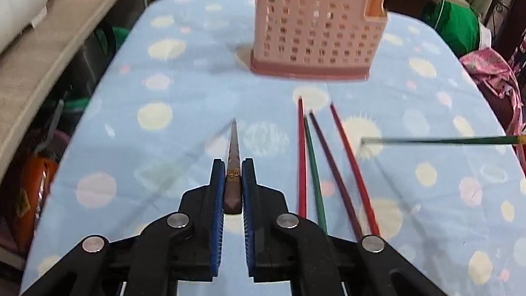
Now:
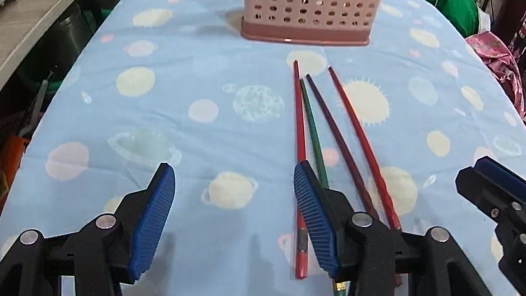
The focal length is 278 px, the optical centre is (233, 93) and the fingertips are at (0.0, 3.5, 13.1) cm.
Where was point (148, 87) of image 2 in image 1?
[166, 122]
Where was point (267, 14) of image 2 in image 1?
[275, 53]
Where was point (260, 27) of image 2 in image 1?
[268, 64]
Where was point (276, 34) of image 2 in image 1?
[282, 70]
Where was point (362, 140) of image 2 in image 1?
[356, 174]
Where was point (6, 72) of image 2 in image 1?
[33, 107]
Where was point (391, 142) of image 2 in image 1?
[383, 174]
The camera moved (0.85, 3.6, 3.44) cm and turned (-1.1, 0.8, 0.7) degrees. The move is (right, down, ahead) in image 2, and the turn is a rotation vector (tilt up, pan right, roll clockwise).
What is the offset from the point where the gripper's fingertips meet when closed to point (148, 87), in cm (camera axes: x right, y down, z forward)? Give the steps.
In image 1: (166, 122)
Lens distortion: small
With the camera's turn undone = (166, 122) rotated by (1.1, -0.8, -0.7) degrees = (162, 118)
Shift in y = 118 - 87 = 31 px
Pixels from centre = 118 - 93 = 25 px
Depth = (focal length * move down - pixels from centre * move ahead) / shift = (278 * 3.6 - 25 * 3.44) / 31 = (1000.8 - 86) / 31 = 914.8 / 31 = 29.5 cm
Right of the camera ~ -9.3 cm
Down from the camera ~ -0.7 cm
Offset = (right, down, depth) - fingertips = (-9.3, -0.7, 29.5) - (0.0, 3.5, 13.1) = (-9.3, -4.2, 16.4) cm
Between the fingers? no
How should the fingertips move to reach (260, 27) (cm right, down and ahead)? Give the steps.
In image 1: (268, 64)
Lens distortion: small
With the camera's turn undone = (268, 64) rotated by (1.1, -0.8, -0.7) degrees = (264, 58)
Shift in y = 58 - 27 = 31 px
Pixels from centre = 58 - 93 = -35 px
Depth = (focal length * move down - pixels from centre * move ahead) / shift = (278 * 3.6 - (-35) * 3.44) / 31 = (1000.8 - (-120.4)) / 31 = 1121.2 / 31 = 36.2 cm
Right of the camera ~ 3.6 cm
Down from the camera ~ -8.8 cm
Offset = (right, down, depth) - fingertips = (3.6, -8.8, 36.2) - (0.0, 3.5, 13.1) = (3.6, -12.3, 23.1) cm
Between the fingers? no
